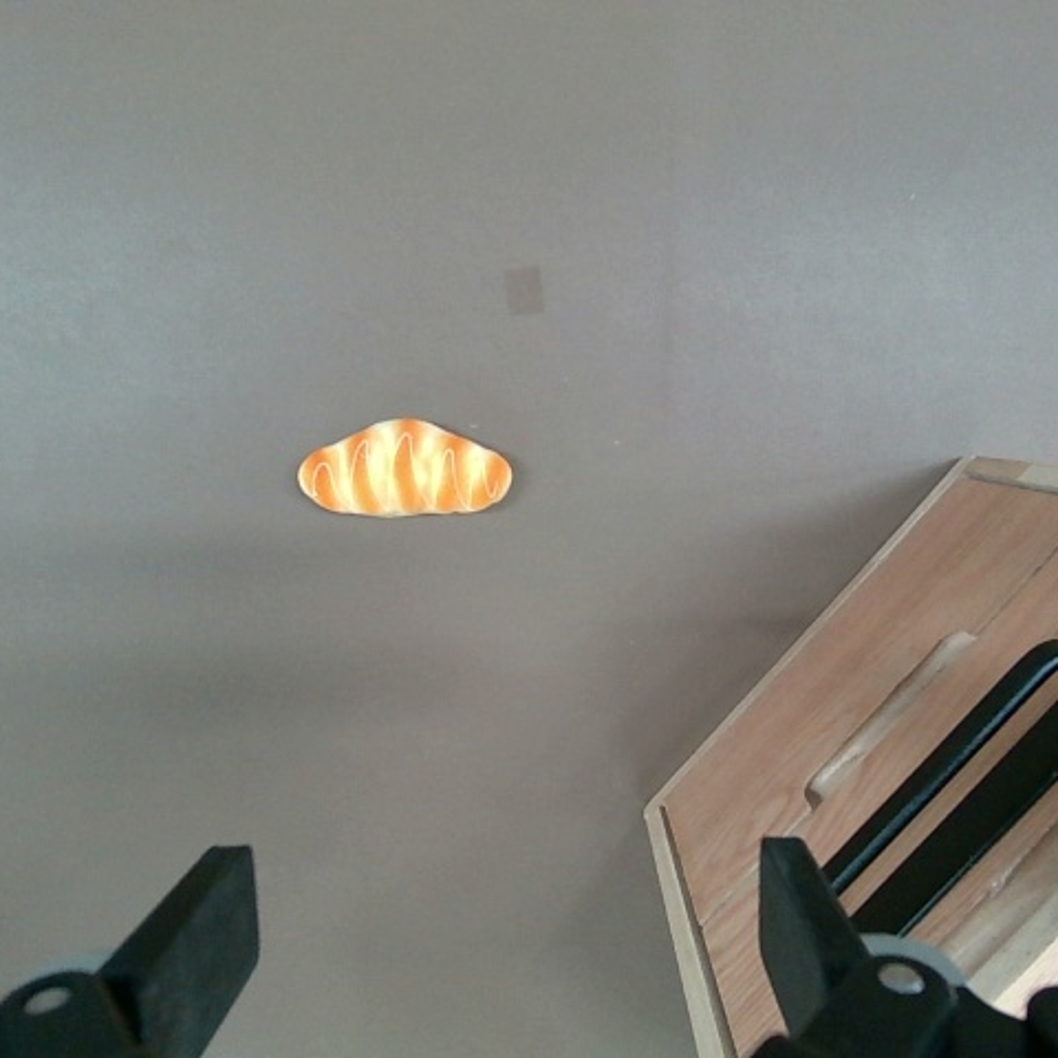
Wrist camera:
If the robot was trying to centre the top drawer at 856,728, did its aim overshoot to the left? -> yes
Splitting the photo down the middle, which half would be safe to throw away if the part of the top drawer at 856,728 is needed, left or right? -> left
